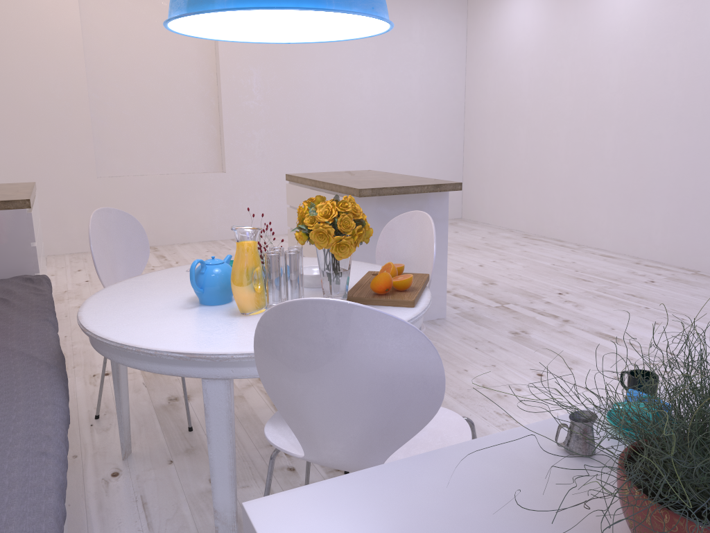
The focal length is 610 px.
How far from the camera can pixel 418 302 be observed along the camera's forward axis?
6.34 feet

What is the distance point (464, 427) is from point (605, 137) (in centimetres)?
480

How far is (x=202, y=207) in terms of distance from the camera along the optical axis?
248 inches

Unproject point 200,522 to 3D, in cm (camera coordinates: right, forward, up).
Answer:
(-47, 188, -78)

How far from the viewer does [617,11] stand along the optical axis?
17.4 feet

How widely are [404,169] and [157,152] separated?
9.12 ft

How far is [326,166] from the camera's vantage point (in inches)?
268

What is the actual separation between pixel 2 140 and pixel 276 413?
505cm

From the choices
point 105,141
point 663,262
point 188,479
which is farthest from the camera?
point 105,141

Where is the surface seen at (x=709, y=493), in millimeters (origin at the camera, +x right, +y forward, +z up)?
(412, 714, -263)

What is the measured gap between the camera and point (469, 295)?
429 cm

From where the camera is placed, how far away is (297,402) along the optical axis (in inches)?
52.3

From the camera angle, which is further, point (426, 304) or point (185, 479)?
point (185, 479)

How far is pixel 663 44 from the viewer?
4.95 meters

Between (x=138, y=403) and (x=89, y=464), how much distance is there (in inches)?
19.4

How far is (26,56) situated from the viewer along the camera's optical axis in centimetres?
538

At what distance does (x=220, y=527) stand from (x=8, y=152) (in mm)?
4978

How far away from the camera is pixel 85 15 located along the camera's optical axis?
5634 millimetres

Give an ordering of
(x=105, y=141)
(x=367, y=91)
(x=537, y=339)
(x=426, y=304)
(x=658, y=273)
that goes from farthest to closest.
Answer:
(x=367, y=91), (x=105, y=141), (x=658, y=273), (x=537, y=339), (x=426, y=304)

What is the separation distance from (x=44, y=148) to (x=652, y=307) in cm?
518

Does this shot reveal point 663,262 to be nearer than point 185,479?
No

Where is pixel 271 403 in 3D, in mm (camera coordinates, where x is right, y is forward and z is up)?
(-362, 2667, -594)

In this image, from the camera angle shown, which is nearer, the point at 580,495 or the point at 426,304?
the point at 580,495
